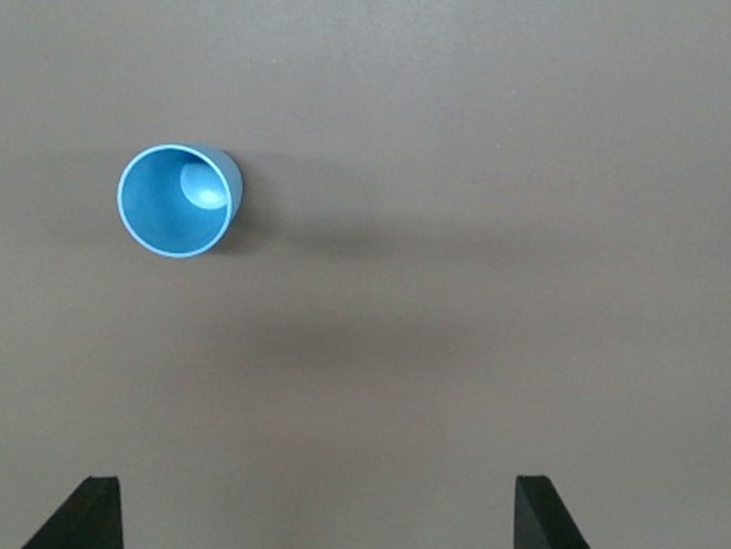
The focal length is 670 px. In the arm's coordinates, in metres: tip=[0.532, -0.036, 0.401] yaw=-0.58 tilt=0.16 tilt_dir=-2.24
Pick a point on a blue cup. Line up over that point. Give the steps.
Blue cup: at (179, 191)
Where the gripper would land: (356, 192)
Offset right in the image: about -0.145 m
Offset up in the image: about 0.006 m
Image right, in the arm's axes = (cos(yaw), sin(yaw)) = (cos(-0.58), sin(-0.58)) = (0.836, -0.548)
Image up, in the arm's axes = (-sin(yaw), cos(yaw)) = (0.548, 0.836)
Move = offset right * image right + offset up * image up = -0.145 * (0.836, -0.548) + 0.006 * (0.548, 0.836) = (-0.118, 0.084) m
New position = tip + move = (0.532, -0.036) + (-0.118, 0.084) = (0.414, 0.048) m
Length of the move = sqrt((-0.118)^2 + 0.084^2) = 0.145 m
Lined up before the move (within 0.02 m)? 0.145 >= 0.02, so no
